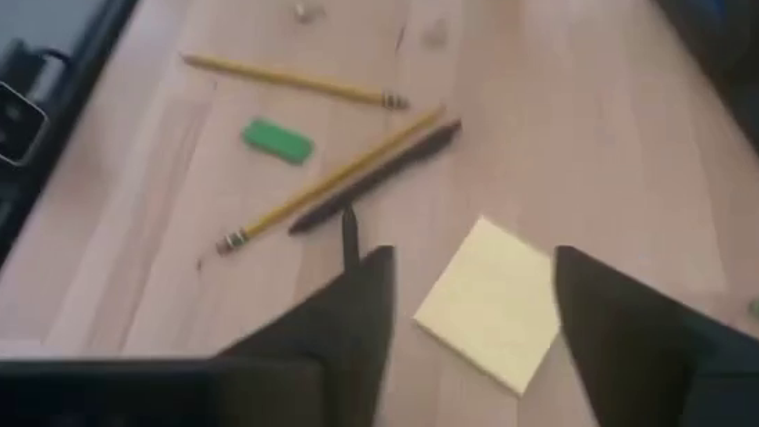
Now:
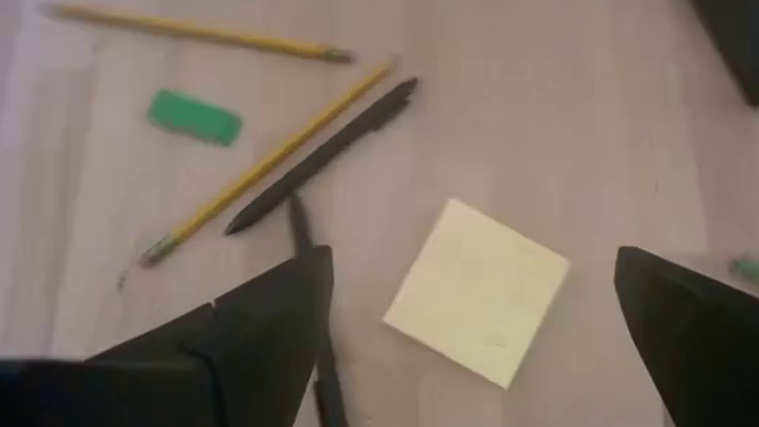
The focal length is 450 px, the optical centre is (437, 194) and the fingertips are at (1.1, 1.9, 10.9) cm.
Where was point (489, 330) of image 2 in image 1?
[507, 335]
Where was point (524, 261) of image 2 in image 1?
[542, 274]
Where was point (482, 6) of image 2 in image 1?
[520, 71]
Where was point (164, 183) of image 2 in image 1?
[245, 190]
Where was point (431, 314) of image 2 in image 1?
[456, 315]
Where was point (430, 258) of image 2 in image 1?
[457, 266]
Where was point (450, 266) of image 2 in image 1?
[476, 274]
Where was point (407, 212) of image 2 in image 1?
[442, 229]
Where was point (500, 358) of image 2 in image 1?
[516, 364]
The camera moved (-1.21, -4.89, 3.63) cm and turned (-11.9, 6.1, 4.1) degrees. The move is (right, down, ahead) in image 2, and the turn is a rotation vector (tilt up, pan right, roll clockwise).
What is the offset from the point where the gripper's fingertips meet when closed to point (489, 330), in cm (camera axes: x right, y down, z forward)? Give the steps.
Same point in image 1: (507, 335)
Lens distortion: small
Corrected for the turn = (507, 335) rotated by (11.9, -6.1, -4.1) degrees = (463, 233)
Disparity in y = 233 − 330 = -97 px
Pixels from centre = 233 − 194 = 39 px
Depth = (focal length × move down − pixels from centre × move ahead) / disparity = (450 × (-4.89) − 39 × 3.63) / (-97) = (-2200.5 − 141.57) / (-97) = -2342.07 / (-97) = 24.1 cm
Right of the camera = (x − centre x) × depth / focal length = (489 − 437) × 24.1 / 450 = 2.8 cm
Down from the camera = (y − centre y) × depth / focal length = (330 − 194) × 24.1 / 450 = 7.3 cm
Offset = (right, down, depth) − fingertips = (2.8, 7.3, 24.1) − (1.1, 1.9, 10.9) = (1.7, 5.4, 13.2) cm
Between the fingers? no
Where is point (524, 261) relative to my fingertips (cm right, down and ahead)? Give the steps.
Same point in image 1: (542, 274)
Lens distortion: small
Corrected for the turn = (542, 274) rotated by (11.9, -6.1, -4.1) degrees = (493, 173)
Disparity in y = 173 − 261 = -88 px
Pixels from centre = 173 − 194 = -21 px
Depth = (focal length × move down − pixels from centre × move ahead) / disparity = (450 × (-4.89) − (-21) × 3.63) / (-88) = (-2200.5 − (-76.23)) / (-88) = -2124.27 / (-88) = 24.1 cm
Right of the camera = (x − centre x) × depth / focal length = (524 − 437) × 24.1 / 450 = 4.7 cm
Down from the camera = (y − centre y) × depth / focal length = (261 − 194) × 24.1 / 450 = 3.6 cm
Offset = (right, down, depth) − fingertips = (4.7, 3.6, 24.1) − (1.1, 1.9, 10.9) = (3.6, 1.7, 13.2) cm
Between the fingers? no
